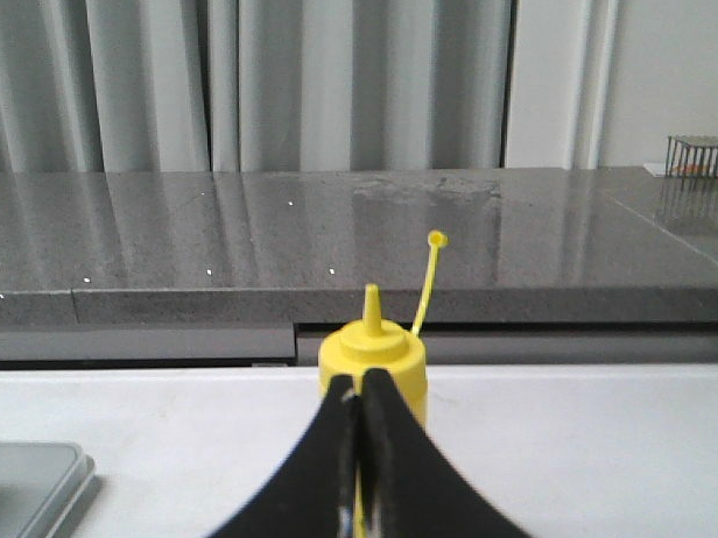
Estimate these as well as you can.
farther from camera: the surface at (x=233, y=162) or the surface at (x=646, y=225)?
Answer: surface at (x=233, y=162)
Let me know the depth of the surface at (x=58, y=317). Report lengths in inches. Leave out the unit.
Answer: 24
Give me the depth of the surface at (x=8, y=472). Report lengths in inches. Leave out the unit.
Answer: 17
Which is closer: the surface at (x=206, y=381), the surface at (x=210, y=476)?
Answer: surface at (x=210, y=476)
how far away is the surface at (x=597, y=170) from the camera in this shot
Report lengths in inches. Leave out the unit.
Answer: 44
